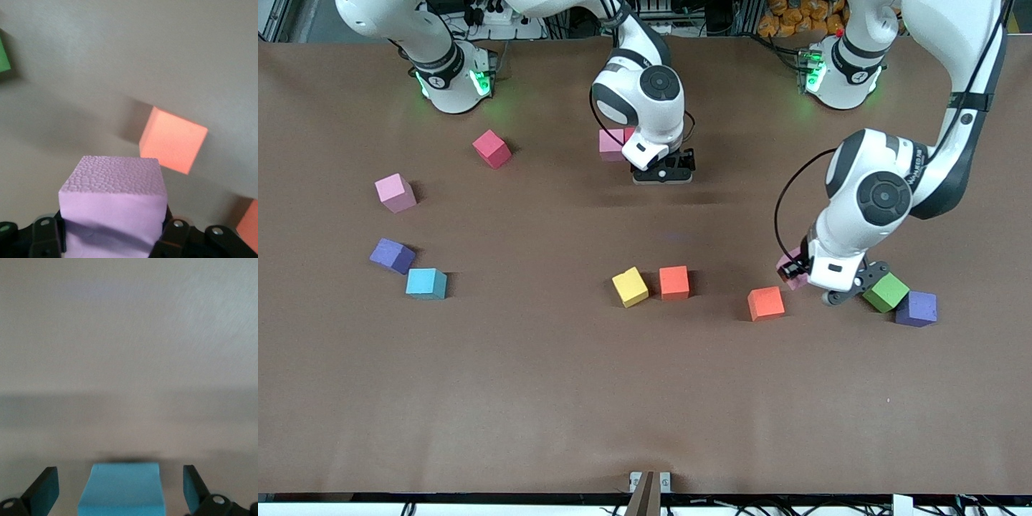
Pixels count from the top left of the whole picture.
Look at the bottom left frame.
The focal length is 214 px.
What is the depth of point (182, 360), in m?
0.185
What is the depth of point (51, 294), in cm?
18.0
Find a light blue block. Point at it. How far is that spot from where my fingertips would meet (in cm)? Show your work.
Where the fingertips would meet: at (121, 468), depth ≈ 16.4 cm
Light blue block: at (121, 492), depth ≈ 15.4 cm
Ahead = object depth - fingertip depth = 15.4 - 16.4 = -1.0 cm
Right of the fingertips ≈ 0.1 cm
Down from the fingertips ≈ 1.4 cm
Straight-line distance = sqrt(ahead^2 + right^2 + down^2) = sqrt((-1.0)^2 + 0.1^2 + 1.4^2) = 1.7 cm
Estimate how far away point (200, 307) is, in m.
0.178
